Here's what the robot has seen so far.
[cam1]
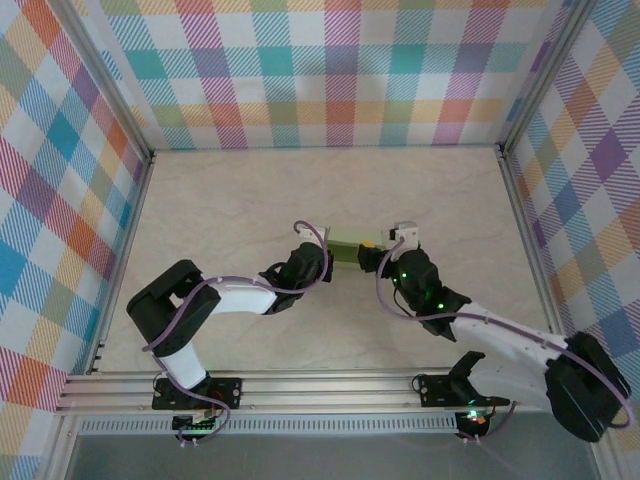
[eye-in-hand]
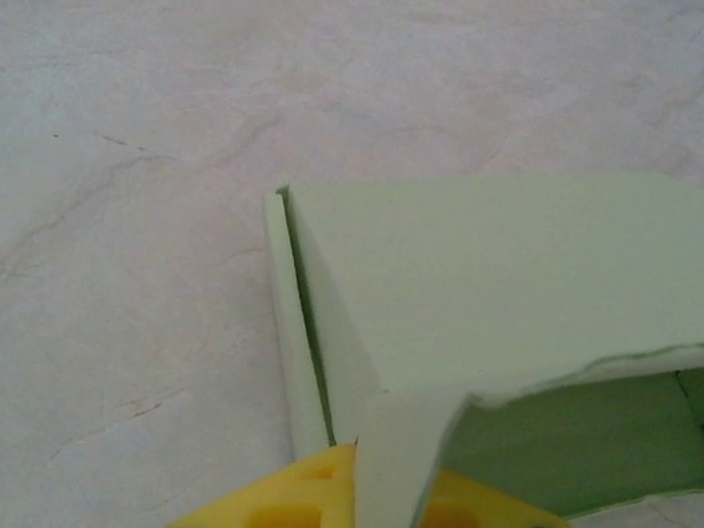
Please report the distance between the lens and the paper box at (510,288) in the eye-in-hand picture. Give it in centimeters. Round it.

approximately 11 centimeters

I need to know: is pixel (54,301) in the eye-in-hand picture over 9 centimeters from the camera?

yes

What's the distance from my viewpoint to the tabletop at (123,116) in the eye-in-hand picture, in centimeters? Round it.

approximately 22 centimeters

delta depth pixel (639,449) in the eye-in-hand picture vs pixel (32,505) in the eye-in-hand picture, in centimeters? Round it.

approximately 3 centimeters

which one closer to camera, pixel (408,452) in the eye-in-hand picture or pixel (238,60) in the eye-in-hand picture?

pixel (408,452) in the eye-in-hand picture

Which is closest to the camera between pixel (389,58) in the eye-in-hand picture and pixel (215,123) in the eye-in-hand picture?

pixel (215,123) in the eye-in-hand picture

